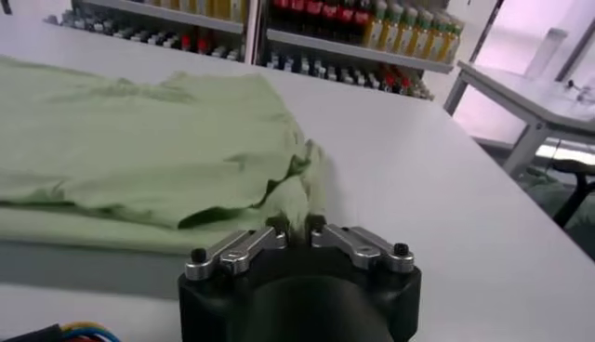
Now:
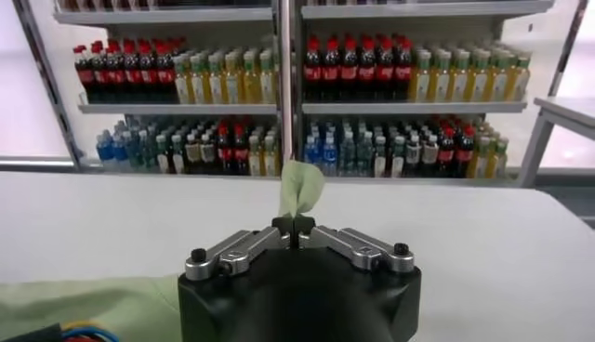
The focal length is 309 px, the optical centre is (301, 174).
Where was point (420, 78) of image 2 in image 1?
[374, 26]
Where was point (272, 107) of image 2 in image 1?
[238, 26]
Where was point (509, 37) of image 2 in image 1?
[452, 8]
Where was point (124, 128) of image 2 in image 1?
[75, 18]
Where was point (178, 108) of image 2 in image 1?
[138, 6]
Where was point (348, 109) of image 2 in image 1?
[308, 42]
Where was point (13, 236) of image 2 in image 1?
[27, 53]
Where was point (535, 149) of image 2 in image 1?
[450, 103]
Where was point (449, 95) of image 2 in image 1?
[395, 47]
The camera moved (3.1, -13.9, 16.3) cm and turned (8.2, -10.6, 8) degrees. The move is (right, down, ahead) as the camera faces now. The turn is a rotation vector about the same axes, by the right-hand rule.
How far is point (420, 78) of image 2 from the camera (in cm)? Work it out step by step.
Match in image 1: (374, 26)
Lens distortion: small
Without the rotation = (374, 26) rotated by (-8.2, 10.6, -8) degrees = (412, 58)
Shift in y = 58 - 78 = -20 px
Pixels from centre = 58 - 174 = -116 px
Depth = (focal length * move down - pixels from centre * move ahead) / shift = (309 * (-13.9) - (-116) * 16.3) / (-20) = (-4295.1 - (-1890.8)) / (-20) = -2404.3 / (-20) = 120.2 cm
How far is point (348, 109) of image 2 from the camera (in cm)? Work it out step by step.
Match in image 1: (308, 42)
Lens distortion: small
Without the rotation = (308, 42) rotated by (-8.2, 10.6, -8) degrees = (349, 86)
Shift in y = 86 - 109 = -23 px
Pixels from centre = 86 - 174 = -88 px
Depth = (focal length * move down - pixels from centre * move ahead) / shift = (309 * (-13.9) - (-88) * 16.3) / (-23) = (-4295.1 - (-1434.4)) / (-23) = -2860.7 / (-23) = 124.4 cm
